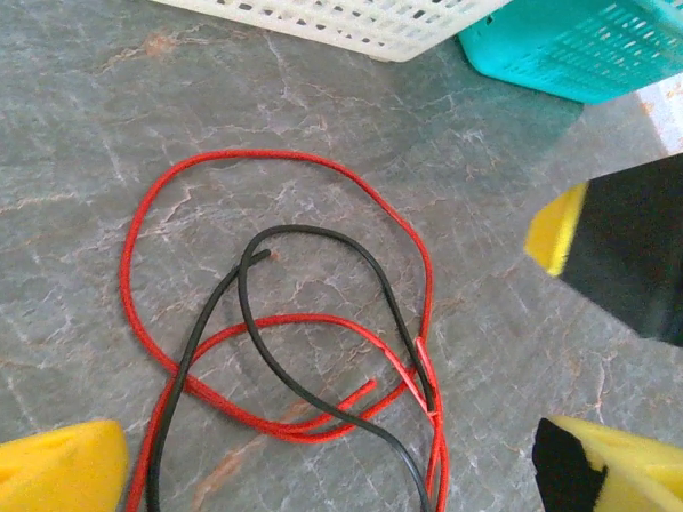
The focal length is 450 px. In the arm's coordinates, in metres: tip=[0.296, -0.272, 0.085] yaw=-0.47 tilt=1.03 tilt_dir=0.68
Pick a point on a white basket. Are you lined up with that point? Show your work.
White basket: pixel (384, 29)
Going straight down, the gripper lands at: (210, 460)
Error right in the image ≈ 0.059 m
Error up in the image ≈ 0.211 m
Image right, in the arm's axes = (cos(yaw), sin(yaw)) = (cos(-0.47), sin(-0.47)) = (0.892, -0.453)
Image up, in the arm's axes = (-sin(yaw), cos(yaw)) = (0.453, 0.892)
Move = error right × image right + error up × image up = 0.059 × (0.892, -0.453) + 0.211 × (0.453, 0.892) = (0.148, 0.161) m
Goal = tip + move = (0.296, -0.272) + (0.148, 0.161) = (0.444, -0.111) m
Distance to move = √(0.148² + 0.161²) = 0.219 m
Lined up (within 0.02 m)? 0.219 ≥ 0.02, so no
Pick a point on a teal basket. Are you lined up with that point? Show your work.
Teal basket: pixel (579, 50)
Going straight down, the gripper lands at: (210, 460)
Error right in the image ≈ 0.215 m
Error up in the image ≈ 0.266 m
Image right, in the arm's axes = (cos(yaw), sin(yaw)) = (cos(-0.47), sin(-0.47)) = (0.892, -0.453)
Image up, in the arm's axes = (-sin(yaw), cos(yaw)) = (0.453, 0.892)
Move = error right × image right + error up × image up = 0.215 × (0.892, -0.453) + 0.266 × (0.453, 0.892) = (0.312, 0.140) m
Goal = tip + move = (0.296, -0.272) + (0.312, 0.140) = (0.608, -0.132) m
Distance to move = √(0.312² + 0.140²) = 0.342 m
Lined up (within 0.02 m)? 0.342 ≥ 0.02, so no
